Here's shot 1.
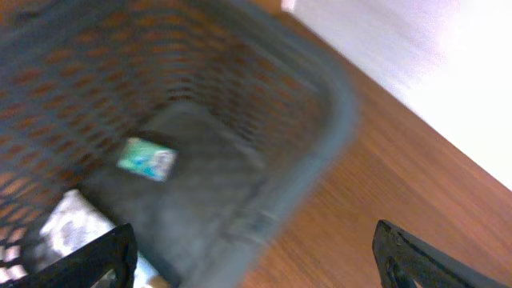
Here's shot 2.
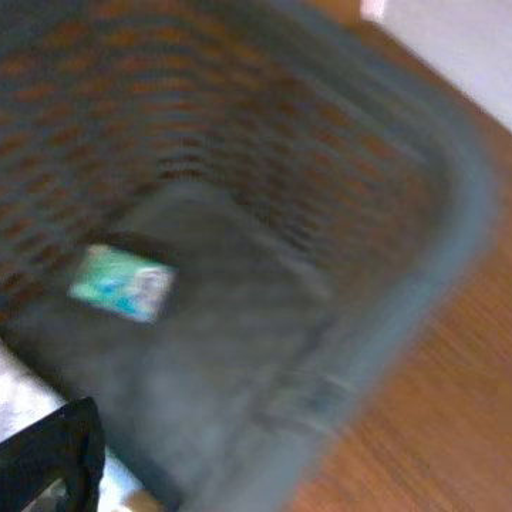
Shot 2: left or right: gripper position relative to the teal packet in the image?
right
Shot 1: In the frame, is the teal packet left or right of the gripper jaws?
left
